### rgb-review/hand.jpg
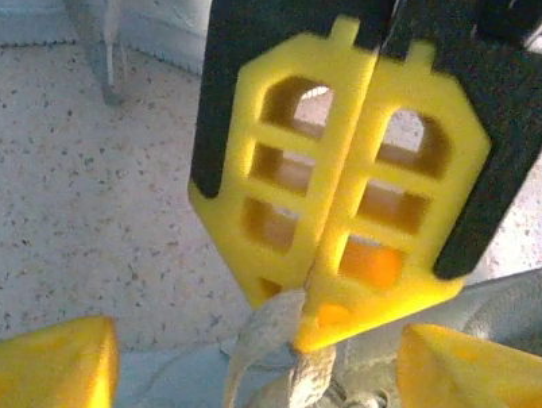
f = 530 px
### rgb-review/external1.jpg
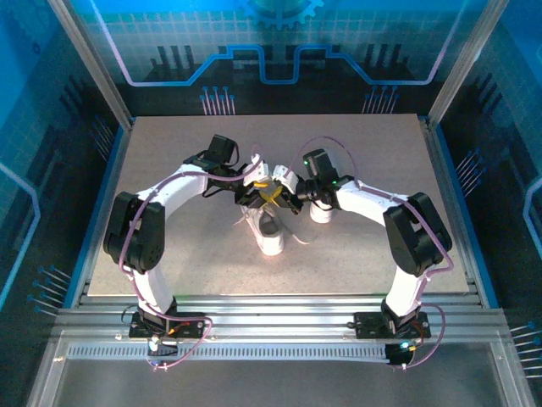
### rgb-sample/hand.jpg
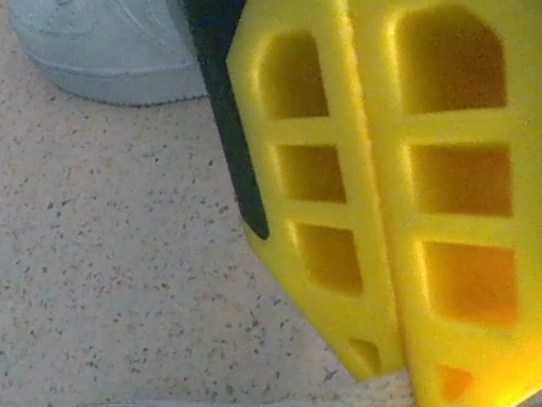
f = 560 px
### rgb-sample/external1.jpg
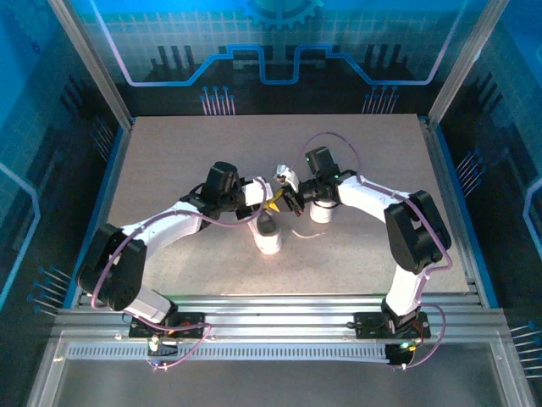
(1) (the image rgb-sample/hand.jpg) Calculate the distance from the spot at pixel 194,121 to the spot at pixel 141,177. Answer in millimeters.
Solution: 40
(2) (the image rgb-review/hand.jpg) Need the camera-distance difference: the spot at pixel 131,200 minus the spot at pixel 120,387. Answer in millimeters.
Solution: 84
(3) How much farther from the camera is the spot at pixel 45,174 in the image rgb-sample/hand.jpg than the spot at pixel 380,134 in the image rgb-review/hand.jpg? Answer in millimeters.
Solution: 235
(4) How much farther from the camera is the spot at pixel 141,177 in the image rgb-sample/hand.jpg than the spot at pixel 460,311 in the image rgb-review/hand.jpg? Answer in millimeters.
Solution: 155
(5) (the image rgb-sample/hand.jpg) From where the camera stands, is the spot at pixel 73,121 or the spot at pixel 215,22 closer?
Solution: spot at pixel 215,22
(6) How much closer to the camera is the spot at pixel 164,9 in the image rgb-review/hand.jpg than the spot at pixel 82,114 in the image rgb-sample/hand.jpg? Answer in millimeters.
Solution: 114
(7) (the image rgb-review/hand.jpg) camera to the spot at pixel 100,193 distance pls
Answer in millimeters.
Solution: 233
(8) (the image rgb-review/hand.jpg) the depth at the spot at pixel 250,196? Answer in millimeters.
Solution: 92
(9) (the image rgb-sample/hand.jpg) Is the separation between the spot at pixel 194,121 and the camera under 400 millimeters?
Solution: yep
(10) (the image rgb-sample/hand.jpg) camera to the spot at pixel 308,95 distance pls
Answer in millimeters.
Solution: 74
